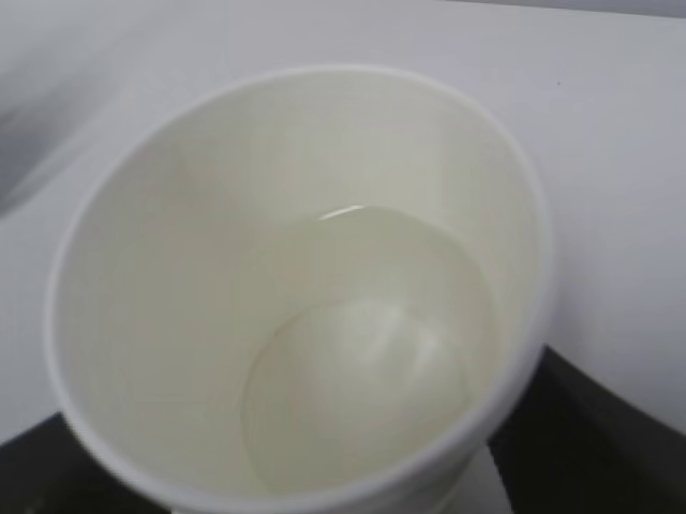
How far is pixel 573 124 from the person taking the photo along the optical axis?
0.199 metres

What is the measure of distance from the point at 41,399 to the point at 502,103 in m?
0.202

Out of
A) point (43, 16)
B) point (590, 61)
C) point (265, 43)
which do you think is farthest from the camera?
point (43, 16)

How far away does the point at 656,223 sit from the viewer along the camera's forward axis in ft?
0.540

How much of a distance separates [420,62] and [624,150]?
0.102 meters

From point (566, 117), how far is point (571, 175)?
3.1 cm

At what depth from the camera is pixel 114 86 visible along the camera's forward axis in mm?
300

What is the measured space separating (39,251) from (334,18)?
0.622 ft

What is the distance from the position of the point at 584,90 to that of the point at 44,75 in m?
0.307

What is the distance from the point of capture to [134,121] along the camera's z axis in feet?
0.892

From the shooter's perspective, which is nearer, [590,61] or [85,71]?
[590,61]

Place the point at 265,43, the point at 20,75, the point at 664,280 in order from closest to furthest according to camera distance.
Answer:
1. the point at 664,280
2. the point at 265,43
3. the point at 20,75

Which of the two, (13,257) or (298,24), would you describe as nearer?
(13,257)

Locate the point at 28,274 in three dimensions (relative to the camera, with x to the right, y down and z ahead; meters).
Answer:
(-0.129, 0.015, 0.217)

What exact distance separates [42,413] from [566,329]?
16.6 centimetres

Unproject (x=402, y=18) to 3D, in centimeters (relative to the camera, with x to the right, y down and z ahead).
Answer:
(3.0, -11.4, 27.5)

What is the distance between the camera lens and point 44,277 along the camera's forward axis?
0.214 m

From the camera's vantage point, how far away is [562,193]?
18.0cm

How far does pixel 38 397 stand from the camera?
0.582 feet

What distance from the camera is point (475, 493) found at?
13.1cm

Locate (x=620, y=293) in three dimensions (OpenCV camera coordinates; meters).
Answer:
(0.079, 0.016, 0.153)

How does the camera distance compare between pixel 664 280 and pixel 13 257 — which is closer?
pixel 664 280

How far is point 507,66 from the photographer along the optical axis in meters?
0.230
